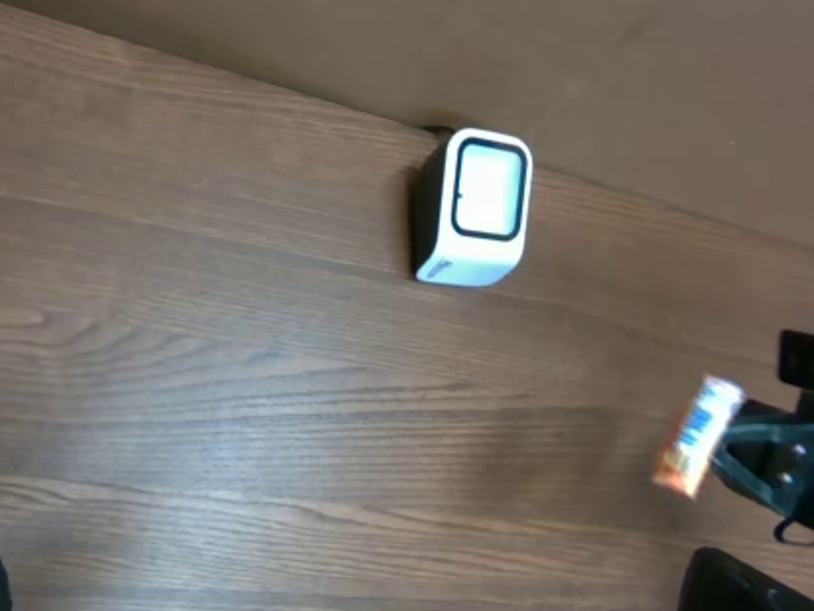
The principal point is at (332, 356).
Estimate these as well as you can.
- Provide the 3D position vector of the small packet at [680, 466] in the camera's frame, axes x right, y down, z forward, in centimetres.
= [21.6, 6.8, 39.4]
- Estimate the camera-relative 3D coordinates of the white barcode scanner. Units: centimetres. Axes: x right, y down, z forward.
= [12.1, -14.4, 55.4]
